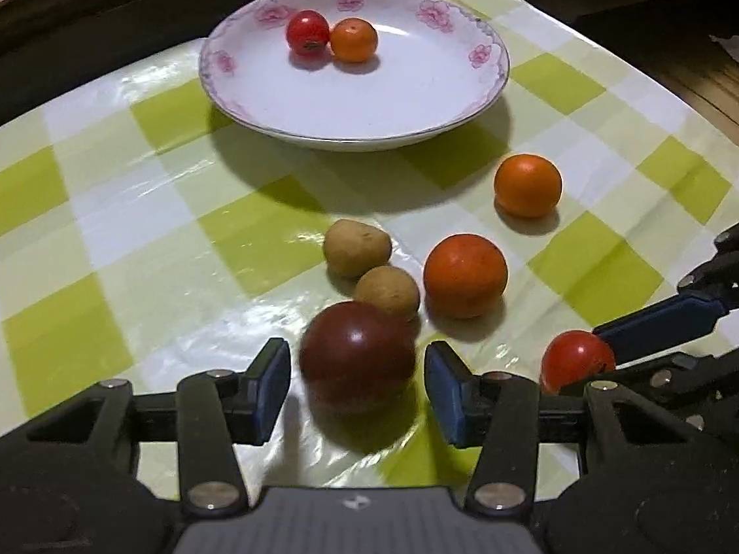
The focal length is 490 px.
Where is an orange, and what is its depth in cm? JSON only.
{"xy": [466, 272], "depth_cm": 18.4}
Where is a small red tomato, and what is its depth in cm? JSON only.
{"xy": [575, 354], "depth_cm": 15.6}
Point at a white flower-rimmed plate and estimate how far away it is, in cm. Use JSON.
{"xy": [437, 71], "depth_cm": 29.7}
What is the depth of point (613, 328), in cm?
16.4
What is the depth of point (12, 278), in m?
0.199
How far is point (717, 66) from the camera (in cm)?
92.1
